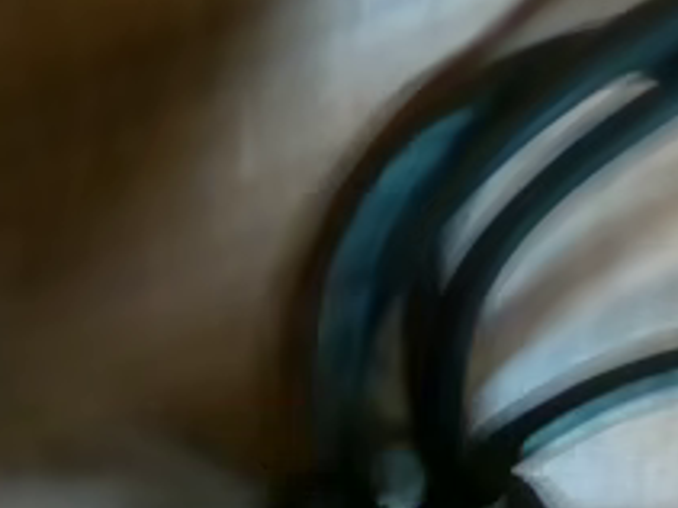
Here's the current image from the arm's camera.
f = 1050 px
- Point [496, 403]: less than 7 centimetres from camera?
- Nope.
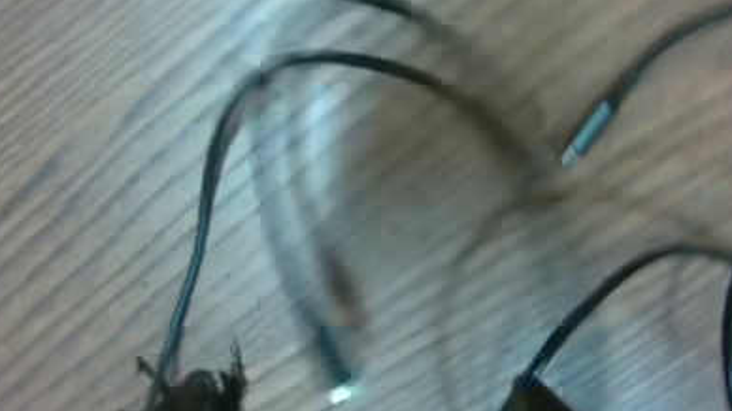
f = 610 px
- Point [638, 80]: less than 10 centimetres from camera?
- Nope.
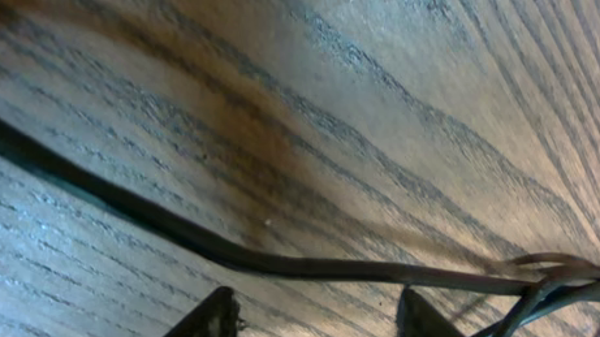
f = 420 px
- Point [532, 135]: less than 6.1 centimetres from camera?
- Nope.
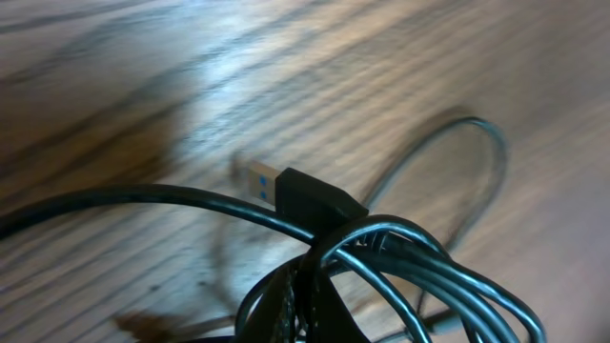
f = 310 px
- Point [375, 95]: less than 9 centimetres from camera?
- Nope.
